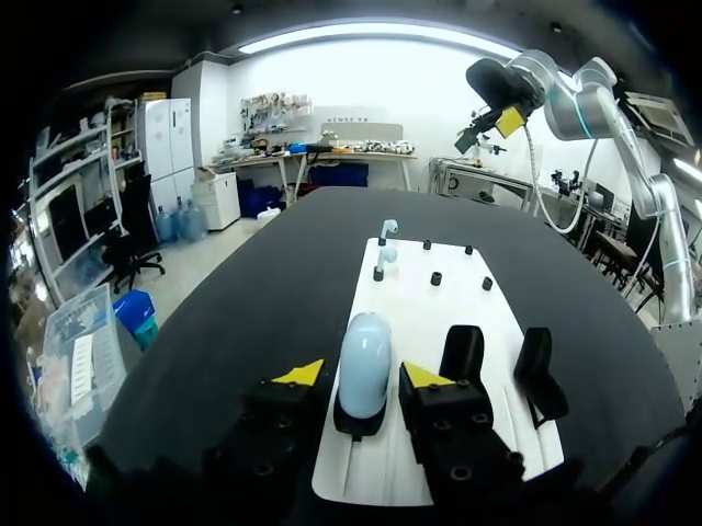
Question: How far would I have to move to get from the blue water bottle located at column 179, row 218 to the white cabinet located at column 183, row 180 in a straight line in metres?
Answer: 0.787 m

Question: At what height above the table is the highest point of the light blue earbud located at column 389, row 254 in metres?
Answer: 0.041 m

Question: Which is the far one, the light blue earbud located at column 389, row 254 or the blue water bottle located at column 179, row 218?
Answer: The blue water bottle

